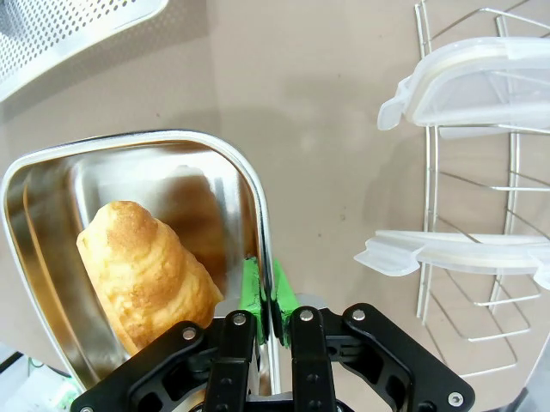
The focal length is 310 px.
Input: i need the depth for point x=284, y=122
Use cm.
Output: Close to 26.0 centimeters.
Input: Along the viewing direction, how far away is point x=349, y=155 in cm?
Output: Depth: 25.5 centimeters.
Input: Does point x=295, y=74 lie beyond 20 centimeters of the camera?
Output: Yes.
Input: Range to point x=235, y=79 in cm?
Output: The depth is 26.1 centimeters.
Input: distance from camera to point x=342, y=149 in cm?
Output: 25.5 centimeters from the camera.
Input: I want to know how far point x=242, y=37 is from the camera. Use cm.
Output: Depth: 25.2 centimeters.
